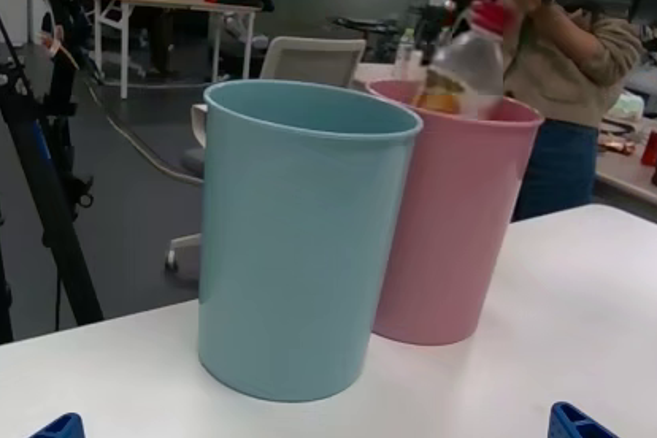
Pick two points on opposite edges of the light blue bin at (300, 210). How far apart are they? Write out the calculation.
Physical span ≈ 12.6 cm
Opposite edges: (204, 227), (386, 257)
Span in the image = √((386 − 204)² + (257 − 227)²) = 184 px
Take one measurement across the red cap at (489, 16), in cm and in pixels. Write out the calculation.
Physical span ≈ 2.5 cm
Opposite edges: (484, 29), (496, 1)
Span in the image = √((496 − 484)² + (29 − 1)²) = 30 px
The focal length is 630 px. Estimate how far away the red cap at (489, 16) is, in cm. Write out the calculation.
Depth = focal length × physical span ÷ span in the image = 630 × 2.5 ÷ 30 = 52.5 cm
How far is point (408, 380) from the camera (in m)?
0.50
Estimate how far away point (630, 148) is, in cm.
184.8
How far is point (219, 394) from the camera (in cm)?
44.8
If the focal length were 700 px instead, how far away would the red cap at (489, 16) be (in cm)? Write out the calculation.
Depth = focal length × physical span ÷ span in the image = 700 × 2.5 ÷ 30 = 58.3 cm
